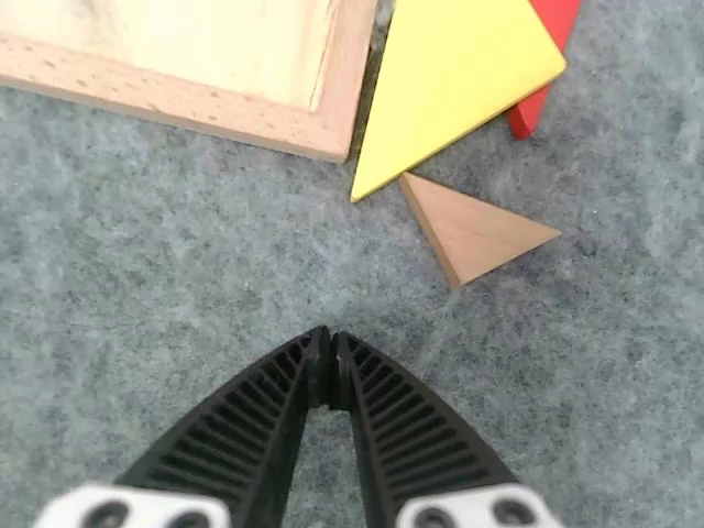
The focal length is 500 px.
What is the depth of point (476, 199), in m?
0.148
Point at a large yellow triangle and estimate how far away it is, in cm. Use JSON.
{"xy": [455, 66], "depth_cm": 13.6}
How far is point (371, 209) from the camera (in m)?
0.142
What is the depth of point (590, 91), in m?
0.157
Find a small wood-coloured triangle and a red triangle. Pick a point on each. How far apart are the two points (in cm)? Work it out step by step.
Small wood-coloured triangle: at (479, 233), depth ≈ 13.8 cm
Red triangle: at (539, 103), depth ≈ 14.5 cm
Offset across the image ≈ 4.2 cm
Depth offset = 14.5 − 13.8 = 0.7 cm
Straight-line distance = √(offset across the image² + depth offset²) = √(4.2² + 0.7²) = 4.3 cm
